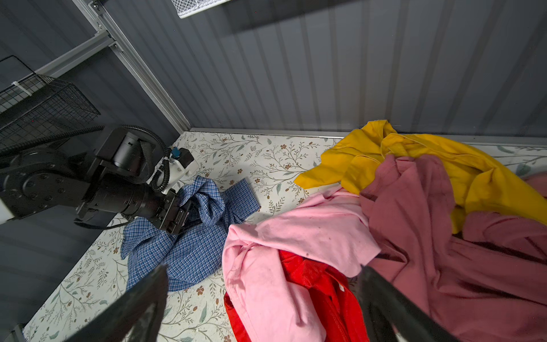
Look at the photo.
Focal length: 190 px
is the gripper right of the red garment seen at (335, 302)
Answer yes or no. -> No.
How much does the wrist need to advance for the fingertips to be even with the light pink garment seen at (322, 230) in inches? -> 6.3 in.
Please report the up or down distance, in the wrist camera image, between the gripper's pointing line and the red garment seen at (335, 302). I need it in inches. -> Down by 7.9 in.
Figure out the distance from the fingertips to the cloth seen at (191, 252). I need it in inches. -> 13.2 in.
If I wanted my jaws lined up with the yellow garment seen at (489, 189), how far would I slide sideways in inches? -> Right by 12.7 in.
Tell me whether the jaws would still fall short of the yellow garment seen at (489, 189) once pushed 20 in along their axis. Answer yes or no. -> No.
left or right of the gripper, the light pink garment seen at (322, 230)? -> Right.
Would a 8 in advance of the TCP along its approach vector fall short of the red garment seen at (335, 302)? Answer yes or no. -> No.
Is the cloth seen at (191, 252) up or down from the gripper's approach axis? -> Down.
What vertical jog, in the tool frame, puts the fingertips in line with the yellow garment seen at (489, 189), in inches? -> Down by 2.5 in.
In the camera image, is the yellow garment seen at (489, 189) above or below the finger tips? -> Above.
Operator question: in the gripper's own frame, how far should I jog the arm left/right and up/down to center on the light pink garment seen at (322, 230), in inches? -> Right by 3.6 in; down by 5.0 in.
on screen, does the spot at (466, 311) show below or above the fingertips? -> Below.
